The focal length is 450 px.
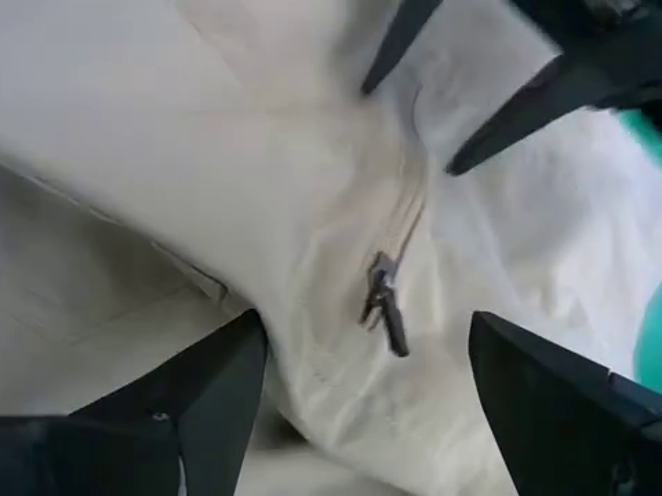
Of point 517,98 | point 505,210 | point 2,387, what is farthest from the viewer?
point 505,210

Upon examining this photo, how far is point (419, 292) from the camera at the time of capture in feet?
0.57

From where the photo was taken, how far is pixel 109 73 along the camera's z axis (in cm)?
12.9

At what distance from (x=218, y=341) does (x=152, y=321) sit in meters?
0.05

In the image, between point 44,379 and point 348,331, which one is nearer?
point 44,379

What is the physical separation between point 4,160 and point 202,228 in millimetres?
53

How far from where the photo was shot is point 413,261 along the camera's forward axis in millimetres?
176

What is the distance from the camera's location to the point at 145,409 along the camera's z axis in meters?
0.06

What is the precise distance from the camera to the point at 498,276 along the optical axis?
19.5 cm

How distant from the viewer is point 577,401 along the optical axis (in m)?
0.07

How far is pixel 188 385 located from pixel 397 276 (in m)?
0.11

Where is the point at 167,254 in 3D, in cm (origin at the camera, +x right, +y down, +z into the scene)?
(-5.0, 0.2, 13.5)

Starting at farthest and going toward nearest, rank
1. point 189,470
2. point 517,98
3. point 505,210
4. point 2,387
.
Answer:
point 505,210
point 517,98
point 2,387
point 189,470

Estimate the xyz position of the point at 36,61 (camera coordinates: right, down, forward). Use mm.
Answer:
(-81, -51, 119)

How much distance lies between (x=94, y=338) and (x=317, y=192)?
8.6cm

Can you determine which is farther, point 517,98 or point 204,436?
point 517,98

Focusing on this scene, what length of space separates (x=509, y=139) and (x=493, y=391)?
3.77 inches

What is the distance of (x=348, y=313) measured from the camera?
0.514 feet

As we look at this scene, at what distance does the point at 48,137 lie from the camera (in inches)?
4.51

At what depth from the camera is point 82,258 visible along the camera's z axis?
0.400 ft

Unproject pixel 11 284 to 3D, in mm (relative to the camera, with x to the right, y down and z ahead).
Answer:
(-83, 9, 111)

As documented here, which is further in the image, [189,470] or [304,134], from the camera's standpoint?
[304,134]

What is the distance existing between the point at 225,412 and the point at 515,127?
13.1cm
